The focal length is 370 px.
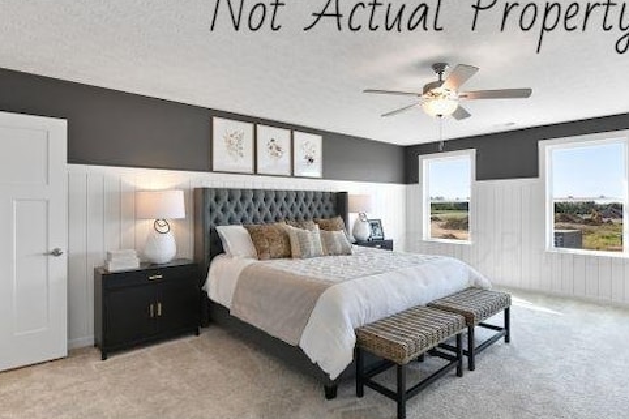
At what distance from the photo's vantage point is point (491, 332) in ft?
12.2

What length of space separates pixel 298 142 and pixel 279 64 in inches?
90.5

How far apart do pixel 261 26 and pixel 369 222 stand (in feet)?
13.9

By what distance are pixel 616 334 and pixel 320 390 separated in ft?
10.3

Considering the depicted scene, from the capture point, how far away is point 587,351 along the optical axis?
3.21 meters

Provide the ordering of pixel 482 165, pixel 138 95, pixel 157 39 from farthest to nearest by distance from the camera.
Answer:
pixel 482 165 > pixel 138 95 > pixel 157 39

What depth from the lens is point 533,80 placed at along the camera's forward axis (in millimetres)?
3287

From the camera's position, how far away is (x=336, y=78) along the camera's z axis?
3.38 m

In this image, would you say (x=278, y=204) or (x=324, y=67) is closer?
(x=324, y=67)

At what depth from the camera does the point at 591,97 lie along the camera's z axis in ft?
12.5

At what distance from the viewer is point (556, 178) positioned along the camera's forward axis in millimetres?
5215

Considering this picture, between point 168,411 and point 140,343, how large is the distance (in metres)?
1.28

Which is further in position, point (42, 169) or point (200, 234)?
point (200, 234)

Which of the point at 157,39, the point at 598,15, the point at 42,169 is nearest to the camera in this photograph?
the point at 598,15

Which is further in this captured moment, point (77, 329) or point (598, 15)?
point (77, 329)

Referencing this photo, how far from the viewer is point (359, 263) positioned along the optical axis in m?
3.78

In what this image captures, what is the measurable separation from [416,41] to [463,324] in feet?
7.20

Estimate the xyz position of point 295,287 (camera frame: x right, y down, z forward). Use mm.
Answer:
(-144, 622, 2969)

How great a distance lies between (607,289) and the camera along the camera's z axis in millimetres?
4698

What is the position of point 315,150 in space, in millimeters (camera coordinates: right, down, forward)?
(22, -903, 5583)

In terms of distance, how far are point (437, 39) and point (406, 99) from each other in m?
1.55

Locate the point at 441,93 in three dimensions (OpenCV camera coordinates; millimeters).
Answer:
(975, -889, 2726)

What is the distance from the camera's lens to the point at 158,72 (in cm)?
332
